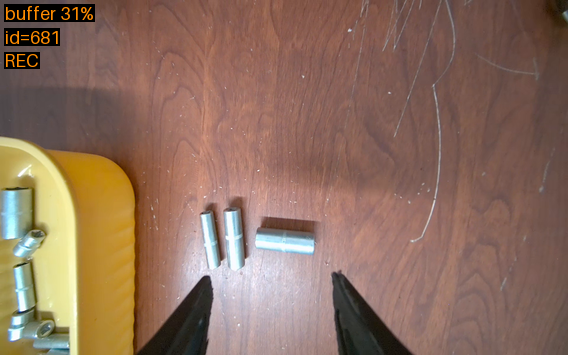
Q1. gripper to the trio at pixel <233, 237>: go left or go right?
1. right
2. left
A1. 2

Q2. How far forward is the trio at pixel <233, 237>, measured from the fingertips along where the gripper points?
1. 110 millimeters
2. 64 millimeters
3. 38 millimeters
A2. 2

